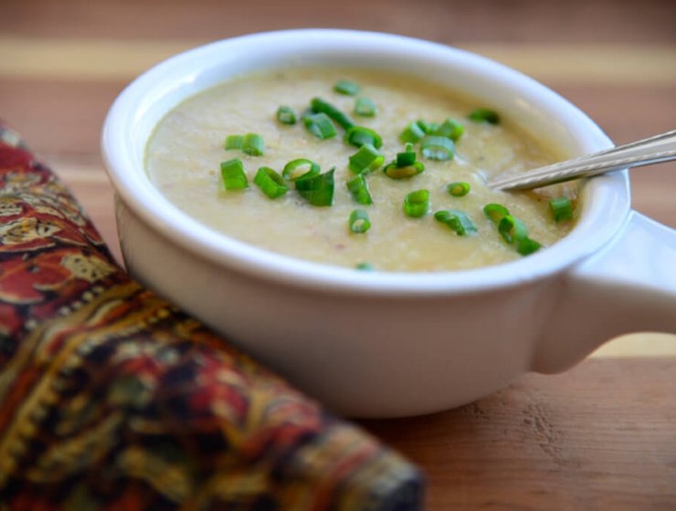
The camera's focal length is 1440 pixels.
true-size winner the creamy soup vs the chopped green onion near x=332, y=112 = The creamy soup.
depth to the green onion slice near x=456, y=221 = 329 millimeters.
